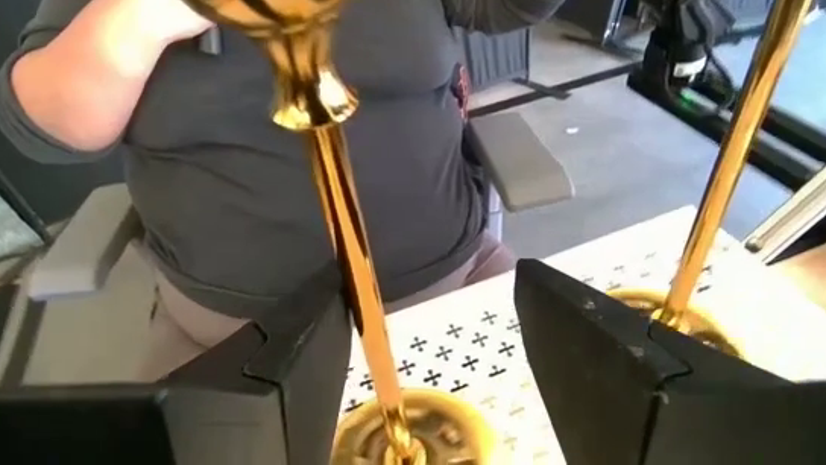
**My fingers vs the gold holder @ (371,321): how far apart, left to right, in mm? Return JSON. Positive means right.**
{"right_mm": -16}

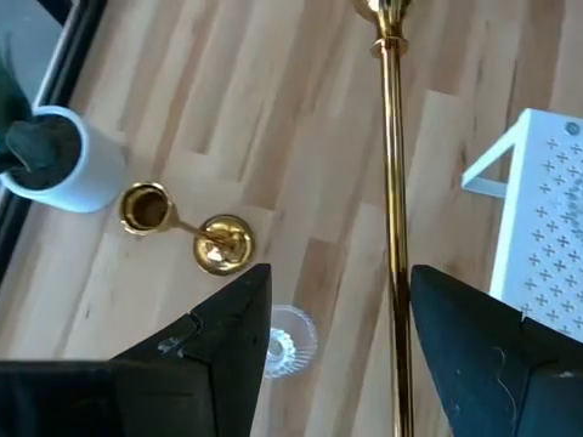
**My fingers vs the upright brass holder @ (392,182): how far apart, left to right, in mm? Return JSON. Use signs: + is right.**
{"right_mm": 15}

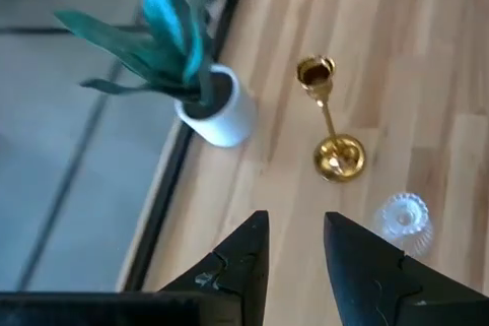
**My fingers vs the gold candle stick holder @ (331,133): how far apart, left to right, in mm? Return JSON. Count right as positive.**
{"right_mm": 60}

